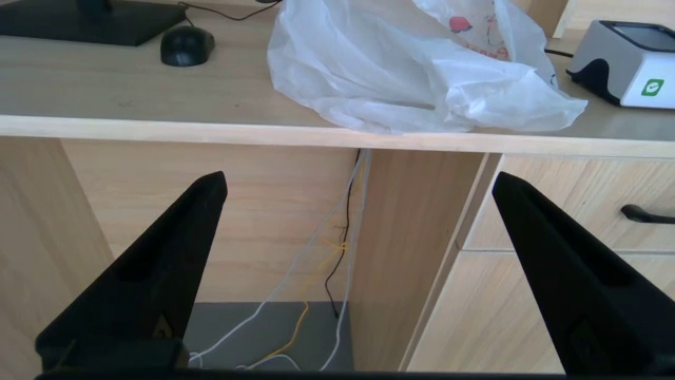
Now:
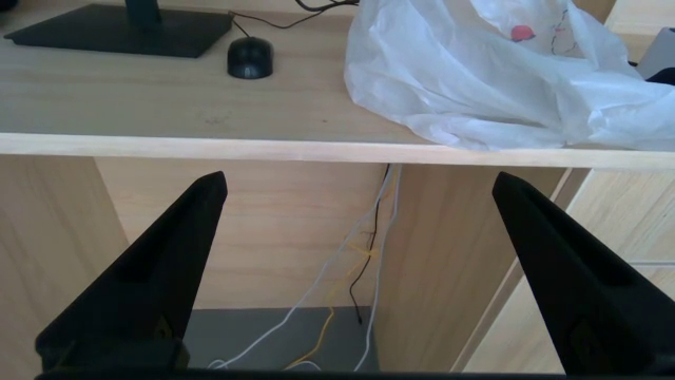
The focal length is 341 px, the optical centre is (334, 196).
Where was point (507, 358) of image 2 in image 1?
[453, 348]
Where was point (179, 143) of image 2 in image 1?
[80, 122]
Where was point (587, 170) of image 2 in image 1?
[499, 155]
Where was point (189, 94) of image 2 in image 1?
[112, 79]
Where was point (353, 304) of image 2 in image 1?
[329, 298]
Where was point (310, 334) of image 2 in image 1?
[285, 327]
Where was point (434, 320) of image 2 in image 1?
[391, 311]
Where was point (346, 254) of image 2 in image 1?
[319, 248]
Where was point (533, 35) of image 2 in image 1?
[469, 26]
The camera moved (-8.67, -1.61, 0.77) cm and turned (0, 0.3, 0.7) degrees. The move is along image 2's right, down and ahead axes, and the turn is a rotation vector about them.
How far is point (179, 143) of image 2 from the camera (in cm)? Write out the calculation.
In image 1: (80, 122)
Lens distortion: small
Corrected for the turn = (80, 122) rotated by (0, -0.3, -0.7) degrees = (76, 125)
Shift in x = 76 − 179 = -103 px
Pixels from centre = 76 − 334 = -258 px
Depth = (focal length × move right − pixels from centre × move ahead) ÷ shift = (341 × (-8.67) − (-258) × 0.77) ÷ (-103) = (-2956.47 − (-198.66)) ÷ (-103) = -2757.81 ÷ (-103) = 26.8 cm
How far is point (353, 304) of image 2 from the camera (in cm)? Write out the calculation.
In image 1: (329, 298)
Lens distortion: small
Corrected for the turn = (329, 298) rotated by (0, -0.3, -0.7) degrees = (328, 298)
Shift in x = 328 − 353 = -25 px
Pixels from centre = 328 − 334 = -6 px
Depth = (focal length × move right − pixels from centre × move ahead) ÷ shift = (341 × (-8.67) − (-6) × 0.77) ÷ (-25) = (-2956.47 − (-4.62)) ÷ (-25) = -2951.85 ÷ (-25) = 118.1 cm
